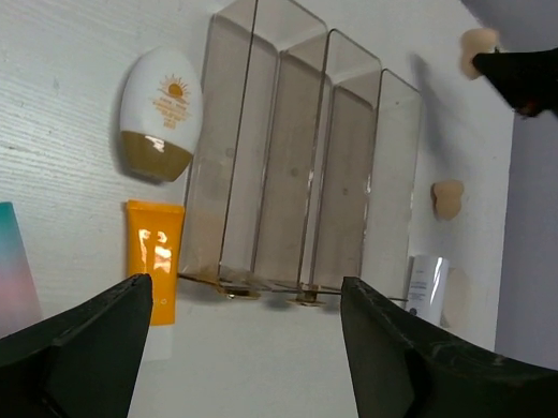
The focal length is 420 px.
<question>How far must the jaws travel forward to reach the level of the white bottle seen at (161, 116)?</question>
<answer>170 mm.</answer>
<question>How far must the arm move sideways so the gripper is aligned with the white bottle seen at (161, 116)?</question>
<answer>Left: 64 mm.</answer>
